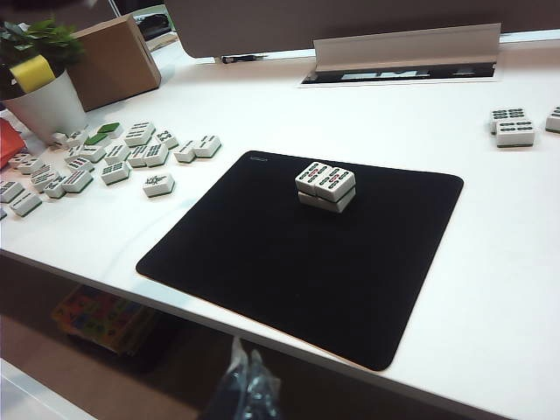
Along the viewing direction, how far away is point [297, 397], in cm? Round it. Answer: ~116 centimetres
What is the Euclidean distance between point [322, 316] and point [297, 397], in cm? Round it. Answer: ~86 centimetres
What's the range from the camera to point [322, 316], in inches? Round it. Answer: ~16 inches
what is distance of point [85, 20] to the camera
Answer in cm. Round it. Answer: ~114 centimetres
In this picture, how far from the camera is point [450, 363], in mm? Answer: ~352 millimetres
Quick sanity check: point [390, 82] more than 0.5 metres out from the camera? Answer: yes
